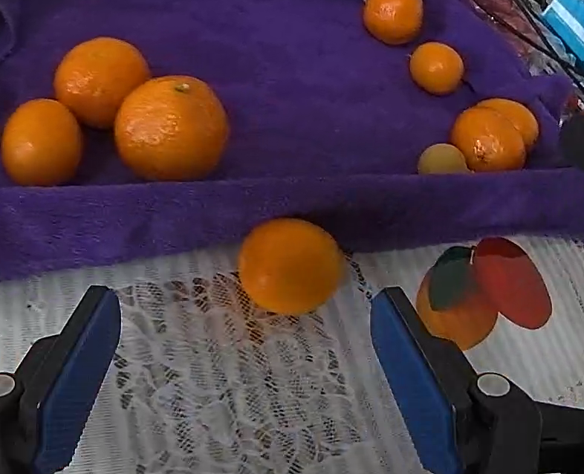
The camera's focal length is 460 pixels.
how far away is pixel [254, 229] from pixel [412, 242]
Answer in centimetres.
=> 7.8 cm
So how far away from us is pixel [387, 182] in this picture in centimetres?
=> 16.4 cm
How do pixel [254, 229] and pixel [76, 15] compare, which is closer to the camera?
=> pixel [254, 229]
Camera-to-pixel [540, 322] range in centimetres?
=> 19.5 cm
Say the depth of pixel [412, 242]. Answer in centimetres.
=> 19.4 cm
